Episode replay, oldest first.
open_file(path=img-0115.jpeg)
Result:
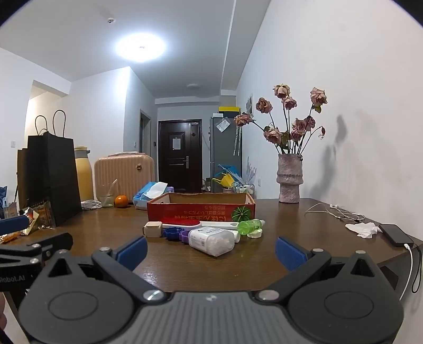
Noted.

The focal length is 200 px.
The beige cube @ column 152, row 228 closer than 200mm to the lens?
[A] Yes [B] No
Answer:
[B] No
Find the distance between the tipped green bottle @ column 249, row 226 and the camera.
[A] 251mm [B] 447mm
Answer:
[B] 447mm
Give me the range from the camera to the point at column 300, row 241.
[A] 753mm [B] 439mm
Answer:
[B] 439mm
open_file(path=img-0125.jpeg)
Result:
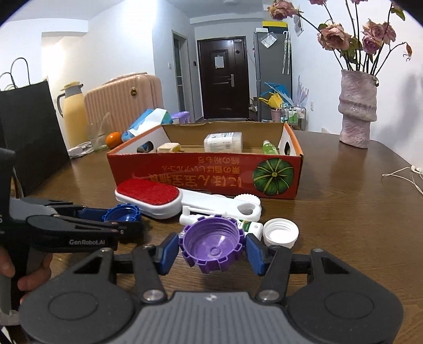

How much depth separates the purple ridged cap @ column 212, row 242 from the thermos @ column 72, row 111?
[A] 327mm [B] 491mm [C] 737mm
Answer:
[B] 491mm
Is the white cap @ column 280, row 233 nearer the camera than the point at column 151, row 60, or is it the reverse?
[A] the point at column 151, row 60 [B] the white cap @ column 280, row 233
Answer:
[B] the white cap @ column 280, row 233
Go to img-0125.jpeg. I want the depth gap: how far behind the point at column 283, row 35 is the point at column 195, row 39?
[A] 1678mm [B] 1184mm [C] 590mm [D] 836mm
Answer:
[A] 1678mm
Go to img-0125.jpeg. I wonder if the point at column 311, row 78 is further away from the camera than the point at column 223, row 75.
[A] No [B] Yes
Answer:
[A] No
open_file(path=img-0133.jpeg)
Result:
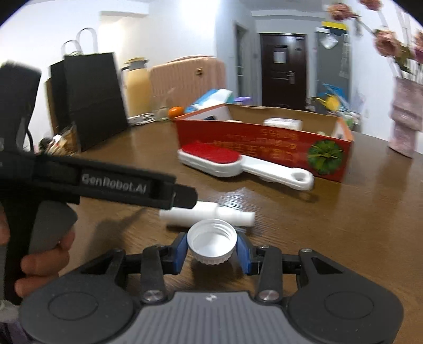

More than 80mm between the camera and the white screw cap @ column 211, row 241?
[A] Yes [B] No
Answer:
[A] Yes
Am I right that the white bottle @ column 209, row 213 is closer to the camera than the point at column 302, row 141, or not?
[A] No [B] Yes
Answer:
[B] Yes
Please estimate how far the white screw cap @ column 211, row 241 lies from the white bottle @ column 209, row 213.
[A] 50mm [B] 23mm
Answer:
[A] 50mm
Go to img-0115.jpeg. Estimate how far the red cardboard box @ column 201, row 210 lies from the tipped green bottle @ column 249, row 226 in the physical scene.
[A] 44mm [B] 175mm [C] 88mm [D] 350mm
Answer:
[B] 175mm
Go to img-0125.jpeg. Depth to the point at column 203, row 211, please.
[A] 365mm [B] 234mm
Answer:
[B] 234mm
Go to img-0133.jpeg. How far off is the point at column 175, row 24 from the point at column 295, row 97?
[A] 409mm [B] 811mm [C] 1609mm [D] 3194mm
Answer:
[D] 3194mm
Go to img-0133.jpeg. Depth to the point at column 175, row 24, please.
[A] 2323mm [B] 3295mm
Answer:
[A] 2323mm
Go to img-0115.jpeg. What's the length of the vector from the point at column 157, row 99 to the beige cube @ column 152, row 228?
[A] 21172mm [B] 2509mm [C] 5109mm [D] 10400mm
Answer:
[C] 5109mm
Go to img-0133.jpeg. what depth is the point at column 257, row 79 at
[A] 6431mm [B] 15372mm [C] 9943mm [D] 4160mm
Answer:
[D] 4160mm
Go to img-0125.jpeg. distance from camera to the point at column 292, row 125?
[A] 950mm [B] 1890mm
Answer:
[B] 1890mm
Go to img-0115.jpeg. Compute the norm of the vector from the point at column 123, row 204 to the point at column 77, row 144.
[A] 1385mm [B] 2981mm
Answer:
[B] 2981mm
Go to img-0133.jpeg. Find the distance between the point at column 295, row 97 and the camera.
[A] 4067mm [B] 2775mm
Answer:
[A] 4067mm
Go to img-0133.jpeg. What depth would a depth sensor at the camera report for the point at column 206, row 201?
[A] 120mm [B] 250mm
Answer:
[B] 250mm
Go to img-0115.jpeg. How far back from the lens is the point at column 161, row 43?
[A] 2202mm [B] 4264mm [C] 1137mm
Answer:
[A] 2202mm
